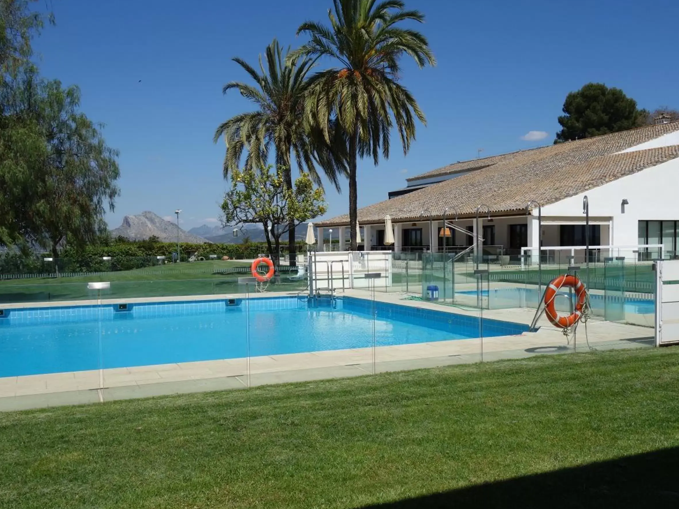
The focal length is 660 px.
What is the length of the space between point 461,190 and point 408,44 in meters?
15.8

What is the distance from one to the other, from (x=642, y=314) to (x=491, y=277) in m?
4.14

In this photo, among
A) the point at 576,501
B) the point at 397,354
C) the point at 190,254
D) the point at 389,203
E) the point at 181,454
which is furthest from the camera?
the point at 389,203

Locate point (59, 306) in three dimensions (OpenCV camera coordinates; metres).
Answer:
(-4.30, 0.80, 10.21)

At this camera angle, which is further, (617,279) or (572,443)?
(617,279)

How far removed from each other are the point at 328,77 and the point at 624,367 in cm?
1966

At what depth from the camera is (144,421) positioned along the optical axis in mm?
6384

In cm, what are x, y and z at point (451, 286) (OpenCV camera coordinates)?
(299, 87, 1775)

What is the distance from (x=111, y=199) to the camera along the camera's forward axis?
78.8 feet

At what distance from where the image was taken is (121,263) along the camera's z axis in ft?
77.6

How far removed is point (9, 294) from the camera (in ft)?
34.9

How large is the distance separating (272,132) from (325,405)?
24.5 metres

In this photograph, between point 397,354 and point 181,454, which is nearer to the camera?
point 181,454

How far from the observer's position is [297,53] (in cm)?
2594

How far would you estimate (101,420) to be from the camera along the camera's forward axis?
649cm

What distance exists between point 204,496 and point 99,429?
2147 millimetres

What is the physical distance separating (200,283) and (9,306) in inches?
119

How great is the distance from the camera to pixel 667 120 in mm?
45823

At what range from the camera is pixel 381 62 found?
2599 cm

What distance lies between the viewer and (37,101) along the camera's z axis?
21415 millimetres

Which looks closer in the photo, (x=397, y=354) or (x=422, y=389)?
(x=422, y=389)

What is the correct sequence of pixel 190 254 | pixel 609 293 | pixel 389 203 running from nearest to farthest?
1. pixel 609 293
2. pixel 190 254
3. pixel 389 203

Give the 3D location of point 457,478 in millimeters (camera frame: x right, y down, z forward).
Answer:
(825, 1565, 4615)
